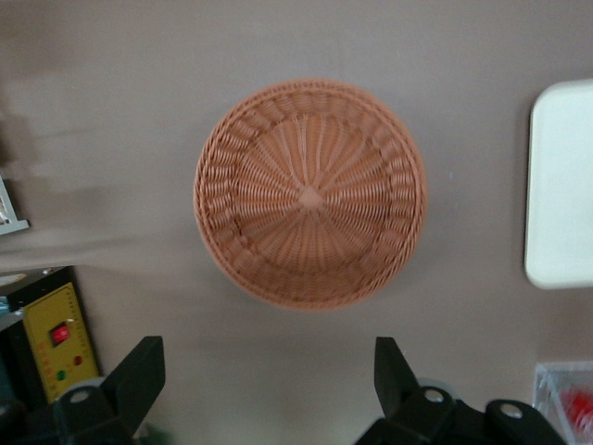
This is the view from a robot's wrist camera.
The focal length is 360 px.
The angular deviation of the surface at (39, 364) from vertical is 6°.
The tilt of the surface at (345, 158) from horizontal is 3°.
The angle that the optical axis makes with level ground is 77°.
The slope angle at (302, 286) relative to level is 58°.
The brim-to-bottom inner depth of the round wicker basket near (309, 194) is 4.7 cm.
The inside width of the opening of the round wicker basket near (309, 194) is 27.4 cm.
